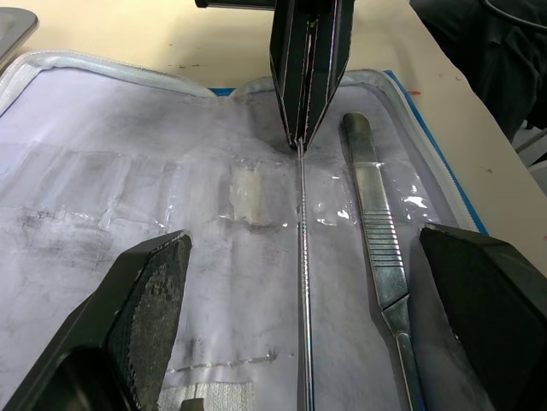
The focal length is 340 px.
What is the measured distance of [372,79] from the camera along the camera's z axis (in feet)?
0.558

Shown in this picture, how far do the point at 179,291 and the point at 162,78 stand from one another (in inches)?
4.90

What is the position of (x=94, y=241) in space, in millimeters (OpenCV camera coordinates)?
(-55, 12, 103)

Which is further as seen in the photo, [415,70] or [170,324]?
[415,70]

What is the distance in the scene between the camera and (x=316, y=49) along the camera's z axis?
0.126m

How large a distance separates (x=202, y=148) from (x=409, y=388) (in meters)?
0.108

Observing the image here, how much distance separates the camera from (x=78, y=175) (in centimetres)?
12.2

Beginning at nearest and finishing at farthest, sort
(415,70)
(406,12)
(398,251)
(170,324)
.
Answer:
(170,324), (398,251), (415,70), (406,12)

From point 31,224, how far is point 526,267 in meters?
0.133

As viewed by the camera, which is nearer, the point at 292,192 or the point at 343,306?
the point at 343,306

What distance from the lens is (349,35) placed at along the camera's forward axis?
0.129 meters

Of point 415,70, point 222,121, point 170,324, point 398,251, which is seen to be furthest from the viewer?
point 415,70

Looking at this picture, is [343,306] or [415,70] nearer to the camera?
[343,306]

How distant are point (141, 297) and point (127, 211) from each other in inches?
2.13

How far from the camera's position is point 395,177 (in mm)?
125

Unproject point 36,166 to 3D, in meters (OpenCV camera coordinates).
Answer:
(-0.088, -0.014, 0.123)

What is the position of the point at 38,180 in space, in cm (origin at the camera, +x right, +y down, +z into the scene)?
(-8.4, -0.8, 11.9)

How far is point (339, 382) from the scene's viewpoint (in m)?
0.079

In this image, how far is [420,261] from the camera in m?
0.101

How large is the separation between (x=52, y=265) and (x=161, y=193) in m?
0.039

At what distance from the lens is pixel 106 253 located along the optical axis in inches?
3.97

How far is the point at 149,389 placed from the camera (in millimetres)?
68

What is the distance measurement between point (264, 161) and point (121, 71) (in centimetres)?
9.6
